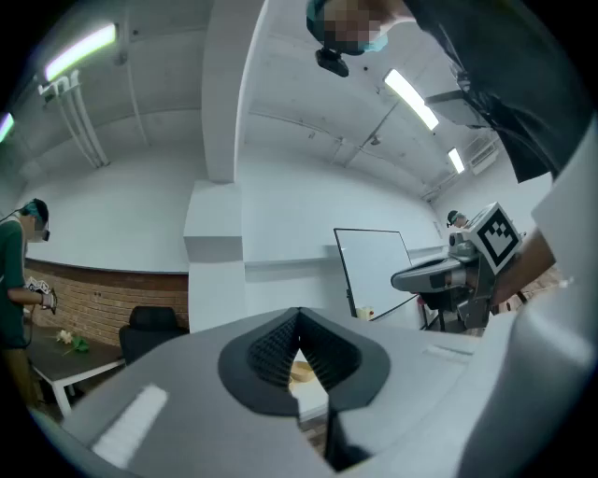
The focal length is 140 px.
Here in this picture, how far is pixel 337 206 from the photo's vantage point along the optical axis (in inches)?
68.76

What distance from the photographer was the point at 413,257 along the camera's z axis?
221.6 cm

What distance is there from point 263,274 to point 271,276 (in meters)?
0.081

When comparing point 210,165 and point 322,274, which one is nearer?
point 210,165

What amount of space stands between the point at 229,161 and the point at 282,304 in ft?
4.148

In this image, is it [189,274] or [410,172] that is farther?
[410,172]

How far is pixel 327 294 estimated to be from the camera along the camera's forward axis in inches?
54.32

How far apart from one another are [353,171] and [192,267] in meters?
2.729

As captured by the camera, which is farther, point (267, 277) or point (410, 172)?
point (410, 172)

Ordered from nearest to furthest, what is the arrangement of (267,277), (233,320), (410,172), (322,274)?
(233,320) → (267,277) → (322,274) → (410,172)

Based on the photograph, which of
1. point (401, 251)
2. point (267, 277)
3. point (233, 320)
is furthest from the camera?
point (401, 251)

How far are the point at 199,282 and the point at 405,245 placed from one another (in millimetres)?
2771

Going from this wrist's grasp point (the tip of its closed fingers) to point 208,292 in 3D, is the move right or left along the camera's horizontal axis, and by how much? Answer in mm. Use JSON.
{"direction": "left", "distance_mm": 635}

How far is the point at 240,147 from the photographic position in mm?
1596

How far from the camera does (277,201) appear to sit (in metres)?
1.442

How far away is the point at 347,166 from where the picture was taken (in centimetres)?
226.4

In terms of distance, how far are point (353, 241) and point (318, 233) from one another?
371 millimetres

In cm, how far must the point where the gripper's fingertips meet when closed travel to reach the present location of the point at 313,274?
134.8

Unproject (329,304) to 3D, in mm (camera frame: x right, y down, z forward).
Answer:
(317, 657, 1343)

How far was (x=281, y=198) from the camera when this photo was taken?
1.480m

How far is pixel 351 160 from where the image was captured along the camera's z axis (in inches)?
83.93

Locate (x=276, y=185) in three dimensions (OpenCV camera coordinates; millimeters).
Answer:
(-248, -622, 1533)

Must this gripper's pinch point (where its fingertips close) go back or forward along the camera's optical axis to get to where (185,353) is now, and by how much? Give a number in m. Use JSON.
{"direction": "back", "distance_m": 0.066}

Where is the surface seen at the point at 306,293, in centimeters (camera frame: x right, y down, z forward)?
(7.7, 51.6, 130.9)

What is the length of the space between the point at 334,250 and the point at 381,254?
58.1cm

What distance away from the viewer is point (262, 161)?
1628 millimetres

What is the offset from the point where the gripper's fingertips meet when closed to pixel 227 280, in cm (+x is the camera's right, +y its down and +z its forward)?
(-52.1, 24.2, 84.1)
